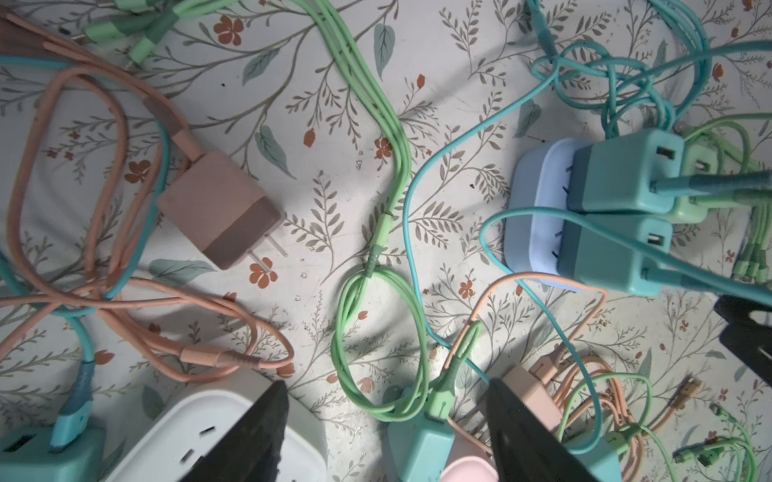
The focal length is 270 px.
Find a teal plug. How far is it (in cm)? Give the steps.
Location: (617, 168)
Edges: (625, 211), (627, 135)
Size in the image = √((627 - 625)² + (211 - 135)²) = 76 px
Real size ≈ 4.0 cm
Depth = focal length · real size / size in the image = 270 · 4.0 / 76 = 14.2 cm
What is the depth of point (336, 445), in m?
0.188
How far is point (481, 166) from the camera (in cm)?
20.2
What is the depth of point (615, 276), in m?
0.150
